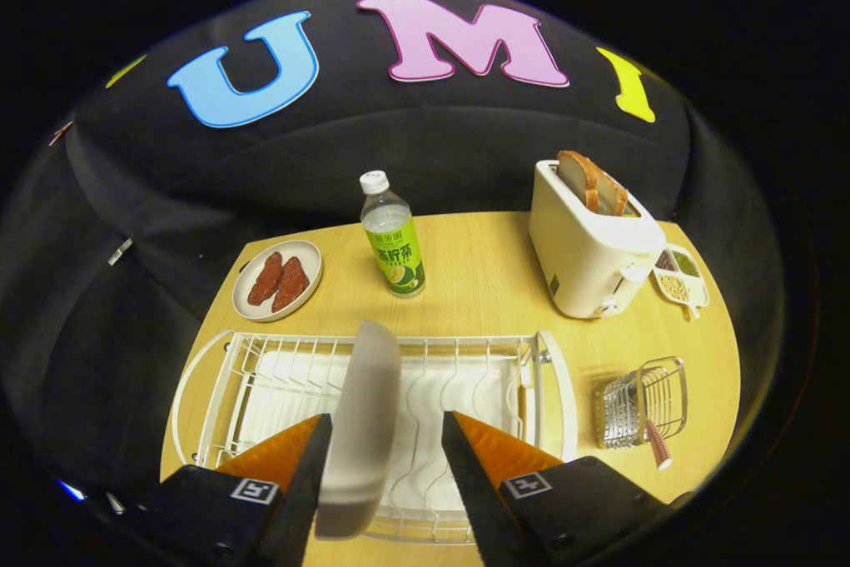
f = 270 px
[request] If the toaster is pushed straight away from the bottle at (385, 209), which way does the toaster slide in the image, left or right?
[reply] right
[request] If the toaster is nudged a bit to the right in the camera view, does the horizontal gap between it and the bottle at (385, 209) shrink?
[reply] no
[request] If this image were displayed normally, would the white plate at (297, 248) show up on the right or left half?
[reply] left
